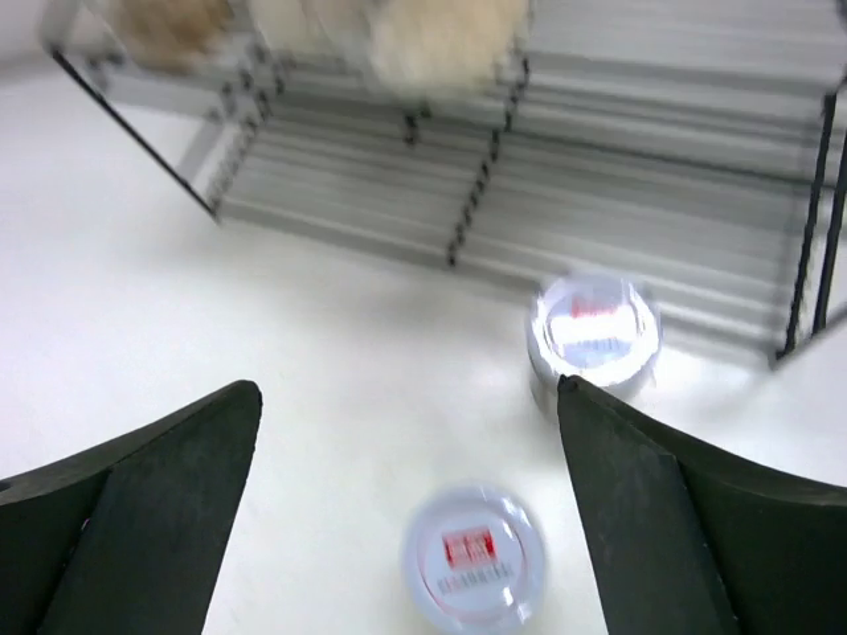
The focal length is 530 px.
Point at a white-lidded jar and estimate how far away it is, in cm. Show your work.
Location: (474, 562)
Opposite edges: (402, 559), (544, 559)
Size in the image = 544 - 402 = 142 px
Real size: about 6.0 cm
Distance = focal length * real size / size in the image = 530 * 6.0 / 142 = 22.4 cm
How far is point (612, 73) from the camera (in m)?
0.412
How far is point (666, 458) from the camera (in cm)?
8.5
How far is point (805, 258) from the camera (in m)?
0.326
